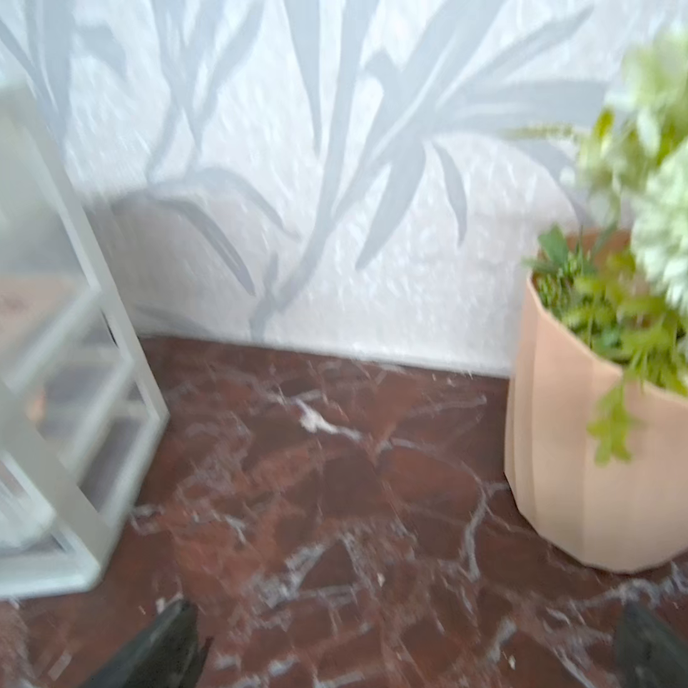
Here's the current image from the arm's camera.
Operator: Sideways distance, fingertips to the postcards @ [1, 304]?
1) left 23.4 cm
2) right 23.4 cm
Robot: 1
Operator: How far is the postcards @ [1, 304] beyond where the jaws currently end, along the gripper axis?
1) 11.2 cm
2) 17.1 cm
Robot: 2
